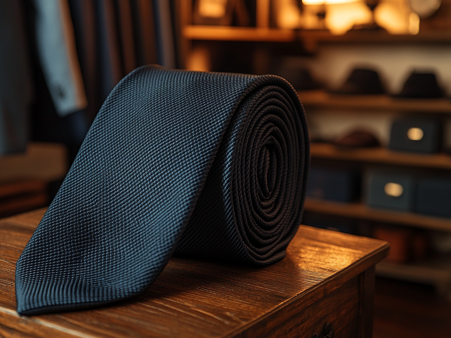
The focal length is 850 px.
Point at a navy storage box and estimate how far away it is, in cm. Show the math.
Pixel: (333, 184)
Opposite edges: (309, 182), (360, 186)
Span in pixels = sqrt((360 - 309)^2 + (186 - 182)^2) = 51 px
Actual span: about 27.0 cm
Distance from the camera = focal length * actual span / span in pixels = 850 * 27.0 / 51 = 450.0 cm
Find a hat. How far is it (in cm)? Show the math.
Pixel: (362, 83)
Opposite edges: (331, 90), (379, 80)
Span in pixels = sqrt((379 - 331)^2 + (90 - 80)^2) = 49 px
Actual span: about 25.3 cm
Distance from the camera = focal length * actual span / span in pixels = 850 * 25.3 / 49 = 438.9 cm
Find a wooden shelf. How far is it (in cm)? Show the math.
Pixel: (237, 33)
Opposite edges: (183, 32), (295, 35)
Span in pixels = sqrt((295 - 183)^2 + (35 - 32)^2) = 112 px
Actual span: about 60.8 cm
Distance from the camera = focal length * actual span / span in pixels = 850 * 60.8 / 112 = 461.4 cm
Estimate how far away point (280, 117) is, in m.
2.33
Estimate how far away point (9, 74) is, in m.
3.59
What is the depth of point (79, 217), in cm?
225.3
